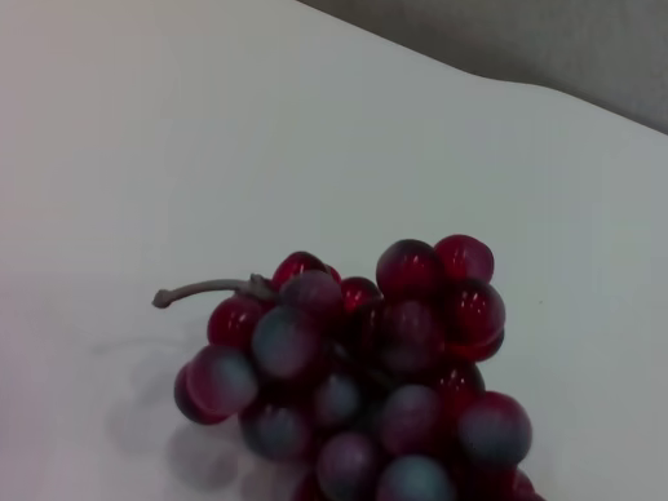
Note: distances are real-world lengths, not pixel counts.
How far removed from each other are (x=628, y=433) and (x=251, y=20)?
0.292 m

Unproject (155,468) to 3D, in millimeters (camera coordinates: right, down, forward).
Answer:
(-54, 67, 239)

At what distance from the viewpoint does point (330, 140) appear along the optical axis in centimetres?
37.6

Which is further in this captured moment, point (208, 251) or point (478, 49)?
point (478, 49)

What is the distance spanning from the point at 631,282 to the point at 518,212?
0.191 ft

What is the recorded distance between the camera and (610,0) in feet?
1.310

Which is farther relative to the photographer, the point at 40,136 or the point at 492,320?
the point at 40,136

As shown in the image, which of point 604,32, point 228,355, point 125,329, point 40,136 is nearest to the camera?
point 228,355

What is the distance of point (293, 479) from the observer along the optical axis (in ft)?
0.809

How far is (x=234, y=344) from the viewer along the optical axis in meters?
0.220

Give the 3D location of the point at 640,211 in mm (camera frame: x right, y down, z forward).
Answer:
(152, -19, 392)

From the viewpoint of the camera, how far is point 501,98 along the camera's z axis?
1.442ft

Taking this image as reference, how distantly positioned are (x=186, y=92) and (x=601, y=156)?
0.716ft

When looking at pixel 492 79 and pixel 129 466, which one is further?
pixel 492 79

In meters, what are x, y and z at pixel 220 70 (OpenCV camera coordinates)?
(-0.057, -0.091, 0.397)

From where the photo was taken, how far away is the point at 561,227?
367 mm

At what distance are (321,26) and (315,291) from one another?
26.7 centimetres

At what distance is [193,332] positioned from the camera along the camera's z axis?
27.4 cm

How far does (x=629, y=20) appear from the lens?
0.401 metres

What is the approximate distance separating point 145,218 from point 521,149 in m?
0.203

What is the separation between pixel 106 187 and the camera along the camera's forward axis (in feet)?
1.029

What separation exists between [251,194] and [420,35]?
7.31 inches

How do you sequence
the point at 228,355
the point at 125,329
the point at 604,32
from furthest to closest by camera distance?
the point at 604,32
the point at 125,329
the point at 228,355
